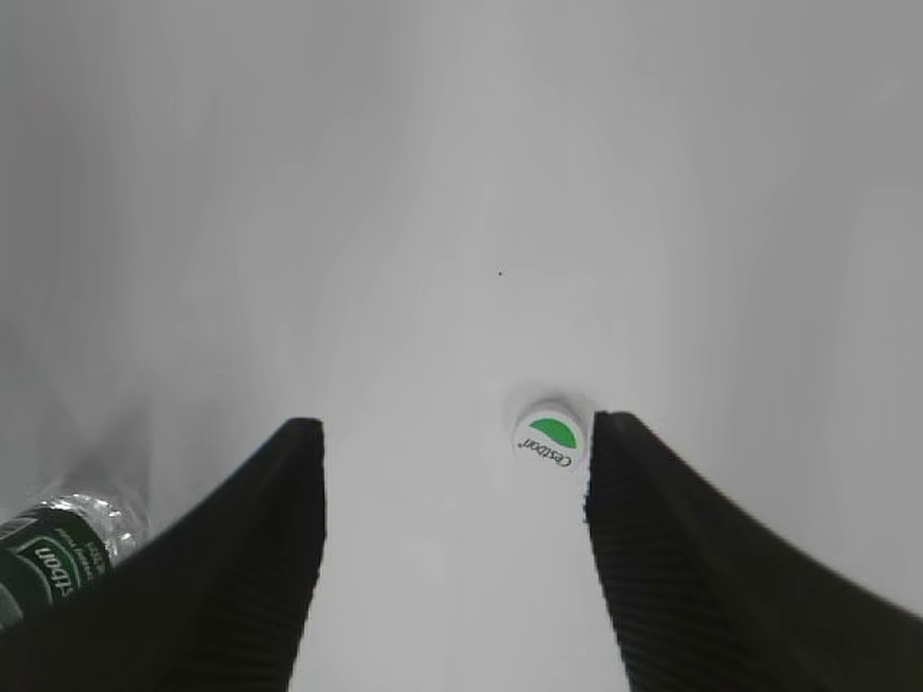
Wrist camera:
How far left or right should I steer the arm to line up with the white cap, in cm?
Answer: Probably 4.2cm to the right.
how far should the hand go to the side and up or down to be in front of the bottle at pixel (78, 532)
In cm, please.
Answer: Go 16.9cm to the left and 14.7cm down.
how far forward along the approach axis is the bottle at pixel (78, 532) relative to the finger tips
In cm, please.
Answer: Around 15.8cm to go.
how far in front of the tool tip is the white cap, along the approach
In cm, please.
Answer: It's 15.6cm.
